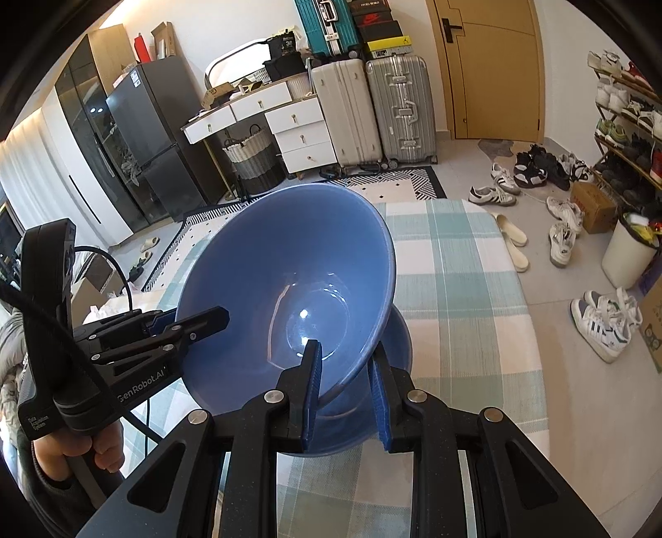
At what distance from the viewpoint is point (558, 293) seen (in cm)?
79.4

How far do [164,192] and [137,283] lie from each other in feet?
3.410

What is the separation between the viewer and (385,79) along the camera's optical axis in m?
1.229

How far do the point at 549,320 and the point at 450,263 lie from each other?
74.2 cm

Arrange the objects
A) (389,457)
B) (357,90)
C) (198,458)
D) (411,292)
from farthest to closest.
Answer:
(357,90)
(411,292)
(389,457)
(198,458)

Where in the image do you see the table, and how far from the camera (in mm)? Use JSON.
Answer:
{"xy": [463, 265], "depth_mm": 396}

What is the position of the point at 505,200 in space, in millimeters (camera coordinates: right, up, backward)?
(963, 509, -1189)

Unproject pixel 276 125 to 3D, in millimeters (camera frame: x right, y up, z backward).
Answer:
(-489, 1217, -1575)

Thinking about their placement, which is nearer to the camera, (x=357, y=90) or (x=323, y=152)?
(x=357, y=90)

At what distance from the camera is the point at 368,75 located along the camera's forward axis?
4.010ft

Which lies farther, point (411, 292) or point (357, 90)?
point (357, 90)

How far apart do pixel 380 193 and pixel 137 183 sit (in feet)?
8.971

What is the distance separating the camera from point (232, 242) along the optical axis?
21.3 cm

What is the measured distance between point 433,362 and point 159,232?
124.12 inches

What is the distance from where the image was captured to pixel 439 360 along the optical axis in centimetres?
30.9

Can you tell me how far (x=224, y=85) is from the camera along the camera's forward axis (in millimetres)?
1473

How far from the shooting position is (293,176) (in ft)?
6.849

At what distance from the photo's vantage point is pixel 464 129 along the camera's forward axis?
1.954 metres
